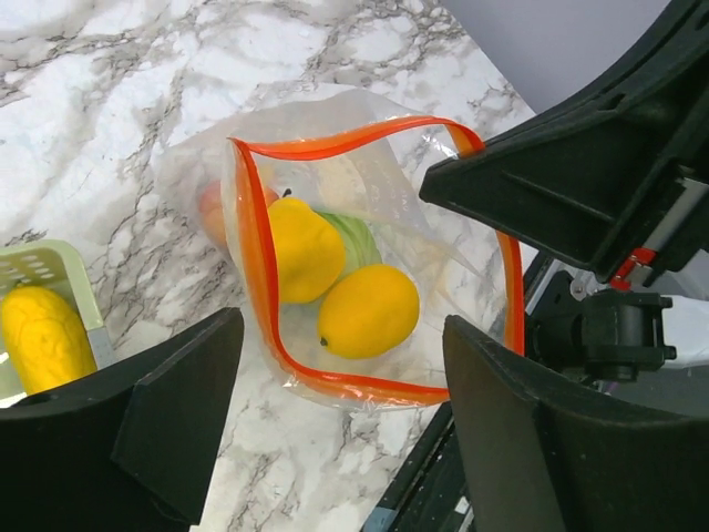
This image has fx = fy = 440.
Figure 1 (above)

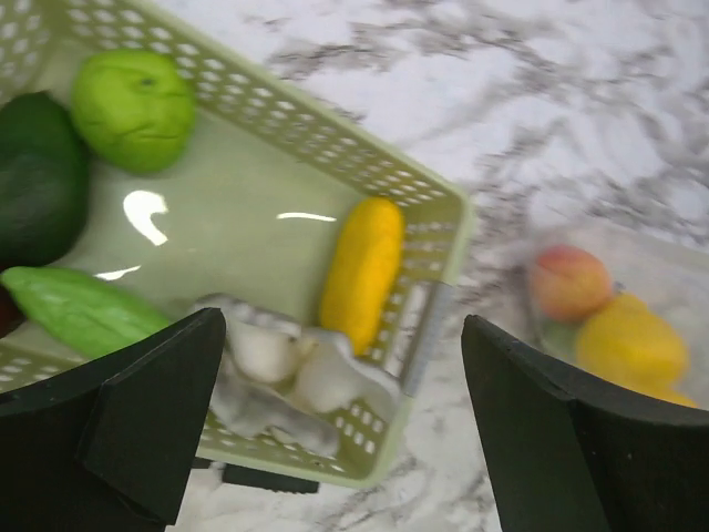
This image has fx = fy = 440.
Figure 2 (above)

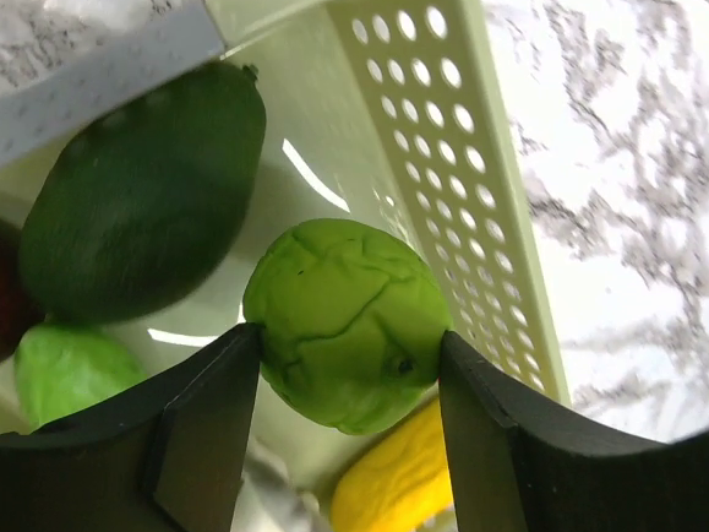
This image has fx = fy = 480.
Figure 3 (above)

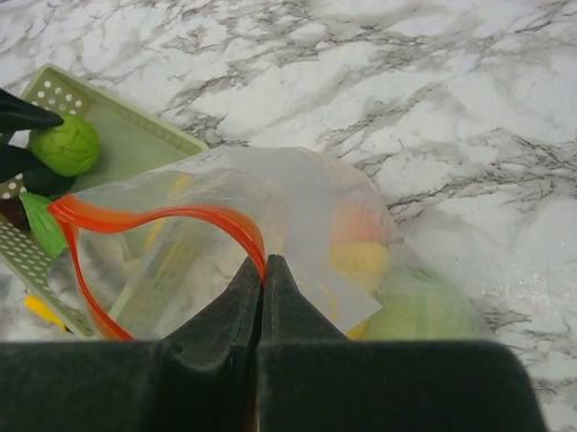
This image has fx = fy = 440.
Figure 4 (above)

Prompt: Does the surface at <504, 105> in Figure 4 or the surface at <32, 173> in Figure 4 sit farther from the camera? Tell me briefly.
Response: Probably the surface at <32, 173> in Figure 4.

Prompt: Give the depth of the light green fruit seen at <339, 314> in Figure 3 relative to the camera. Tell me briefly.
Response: 12.6 centimetres from the camera.

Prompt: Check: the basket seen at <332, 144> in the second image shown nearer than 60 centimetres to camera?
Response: Yep.

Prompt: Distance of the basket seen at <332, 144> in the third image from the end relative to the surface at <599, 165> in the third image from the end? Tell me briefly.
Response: About 34.1 centimetres, straight-line.

